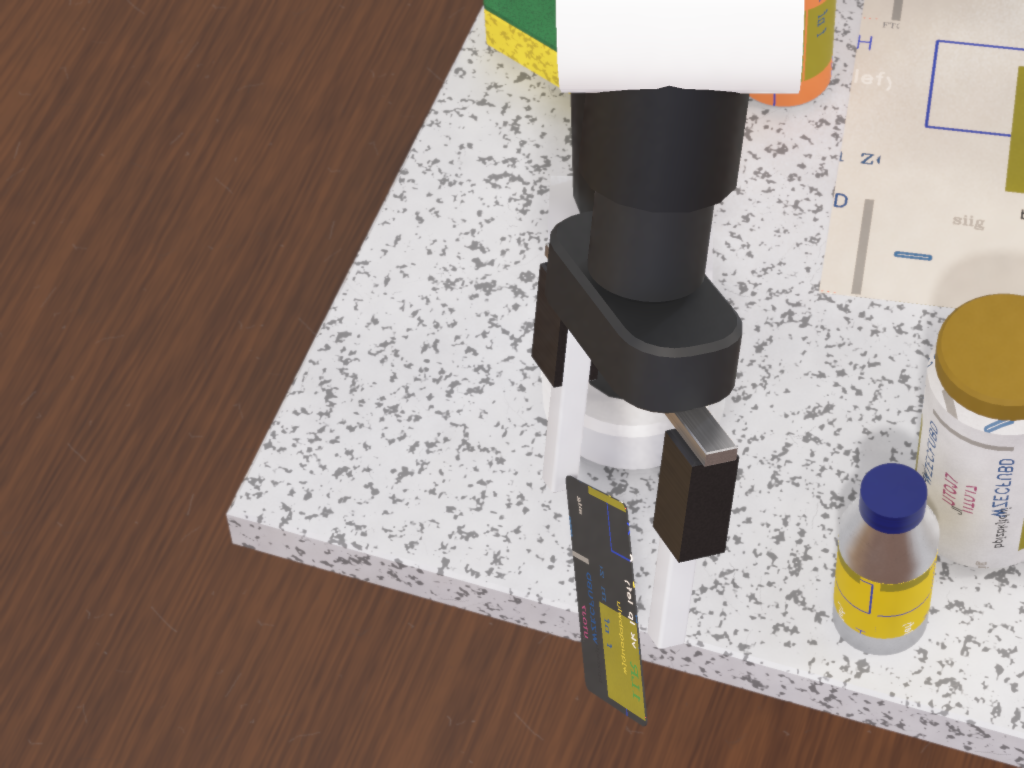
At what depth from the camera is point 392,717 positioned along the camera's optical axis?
6.667 ft

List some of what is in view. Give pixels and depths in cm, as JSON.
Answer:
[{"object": "card", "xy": [606, 598], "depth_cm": 105.7}]

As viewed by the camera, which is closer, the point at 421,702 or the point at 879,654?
the point at 879,654

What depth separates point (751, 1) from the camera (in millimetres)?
872

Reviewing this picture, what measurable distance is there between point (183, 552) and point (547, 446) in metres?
1.092

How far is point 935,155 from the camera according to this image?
1.526 metres

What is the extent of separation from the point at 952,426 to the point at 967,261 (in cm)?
21.6

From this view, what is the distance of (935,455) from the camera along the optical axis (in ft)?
4.311

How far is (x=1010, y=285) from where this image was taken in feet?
4.822

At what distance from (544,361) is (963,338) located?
302 millimetres

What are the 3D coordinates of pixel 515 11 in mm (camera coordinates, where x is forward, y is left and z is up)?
(1556, -2, 204)

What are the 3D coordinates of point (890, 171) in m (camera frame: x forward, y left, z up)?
(1.520, -0.203, 0.114)

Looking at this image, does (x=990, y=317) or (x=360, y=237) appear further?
(x=360, y=237)

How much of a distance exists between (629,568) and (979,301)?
33.0 cm

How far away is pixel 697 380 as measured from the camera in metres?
0.947

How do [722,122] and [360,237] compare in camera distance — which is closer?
[722,122]

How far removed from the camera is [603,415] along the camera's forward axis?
4.553ft

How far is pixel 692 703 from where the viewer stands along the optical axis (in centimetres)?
202.8
